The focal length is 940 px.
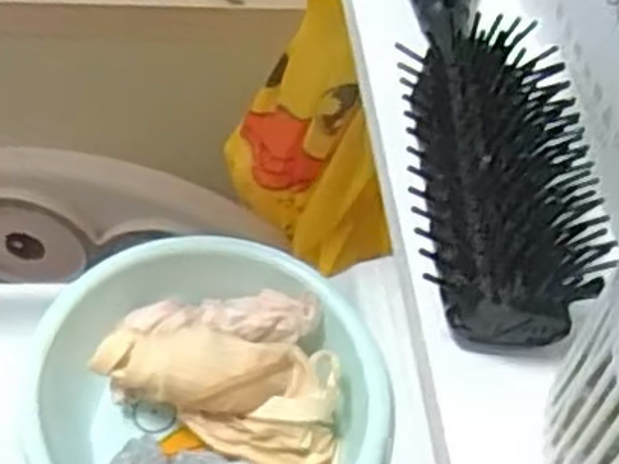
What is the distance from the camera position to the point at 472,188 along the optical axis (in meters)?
0.314

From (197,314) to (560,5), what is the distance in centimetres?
35.0

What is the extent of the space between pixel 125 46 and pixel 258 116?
182 millimetres

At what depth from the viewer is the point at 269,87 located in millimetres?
771

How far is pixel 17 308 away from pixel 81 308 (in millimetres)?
48

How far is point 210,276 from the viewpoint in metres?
0.658

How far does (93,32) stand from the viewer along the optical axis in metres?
0.874

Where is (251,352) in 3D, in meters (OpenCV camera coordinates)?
(-0.038, 0.078, 0.609)

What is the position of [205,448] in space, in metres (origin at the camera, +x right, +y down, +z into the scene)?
(-0.070, 0.145, 0.629)

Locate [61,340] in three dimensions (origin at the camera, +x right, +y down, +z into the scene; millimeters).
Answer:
(-170, 74, 638)

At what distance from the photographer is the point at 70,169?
2.387 ft

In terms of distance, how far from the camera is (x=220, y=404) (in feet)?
1.999

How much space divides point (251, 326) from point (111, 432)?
12.0cm

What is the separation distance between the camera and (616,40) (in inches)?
13.25

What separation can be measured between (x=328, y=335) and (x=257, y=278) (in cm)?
6.3

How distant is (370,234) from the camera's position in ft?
2.571

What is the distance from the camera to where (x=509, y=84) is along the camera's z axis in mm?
345
